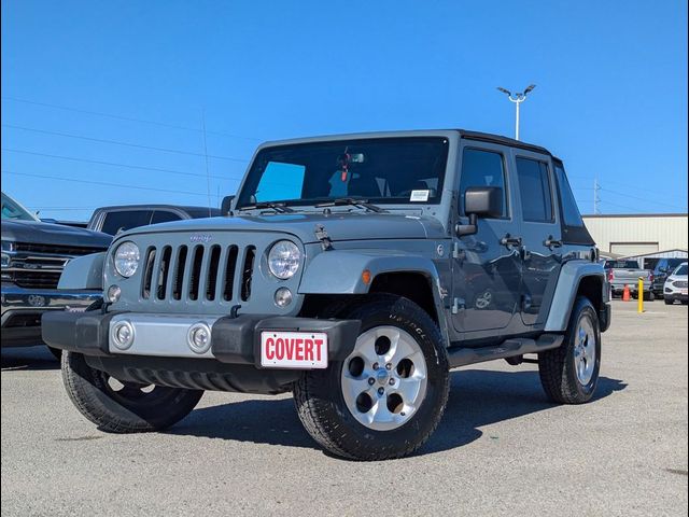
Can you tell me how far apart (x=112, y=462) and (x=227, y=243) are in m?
1.32

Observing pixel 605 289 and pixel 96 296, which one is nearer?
pixel 96 296

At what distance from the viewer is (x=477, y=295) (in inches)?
225

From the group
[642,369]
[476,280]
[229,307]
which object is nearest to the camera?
[229,307]

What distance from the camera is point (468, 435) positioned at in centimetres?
548

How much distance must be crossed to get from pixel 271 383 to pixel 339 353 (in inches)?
18.1

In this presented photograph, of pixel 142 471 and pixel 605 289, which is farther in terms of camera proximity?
pixel 605 289

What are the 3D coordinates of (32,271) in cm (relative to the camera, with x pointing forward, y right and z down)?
(398, -145, 6)

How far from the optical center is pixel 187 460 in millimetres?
4664

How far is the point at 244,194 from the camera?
6449 millimetres

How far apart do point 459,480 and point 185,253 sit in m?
1.92

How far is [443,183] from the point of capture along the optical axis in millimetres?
5637

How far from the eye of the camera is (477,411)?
21.5 ft

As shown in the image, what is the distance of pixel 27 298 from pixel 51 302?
6.22 ft

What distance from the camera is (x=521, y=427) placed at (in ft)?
19.1

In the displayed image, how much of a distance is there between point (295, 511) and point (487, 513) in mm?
815

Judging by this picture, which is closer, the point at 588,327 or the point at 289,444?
the point at 289,444

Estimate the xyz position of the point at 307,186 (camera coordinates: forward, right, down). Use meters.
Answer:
(6.00, -0.26, -0.50)

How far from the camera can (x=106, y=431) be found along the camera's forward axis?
17.8 feet

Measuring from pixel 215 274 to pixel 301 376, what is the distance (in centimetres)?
76

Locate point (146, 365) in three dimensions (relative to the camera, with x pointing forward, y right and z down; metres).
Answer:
(4.59, -1.06, 0.58)

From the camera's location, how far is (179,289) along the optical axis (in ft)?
15.6

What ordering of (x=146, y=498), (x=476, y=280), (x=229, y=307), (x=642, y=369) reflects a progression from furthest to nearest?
1. (x=642, y=369)
2. (x=476, y=280)
3. (x=229, y=307)
4. (x=146, y=498)
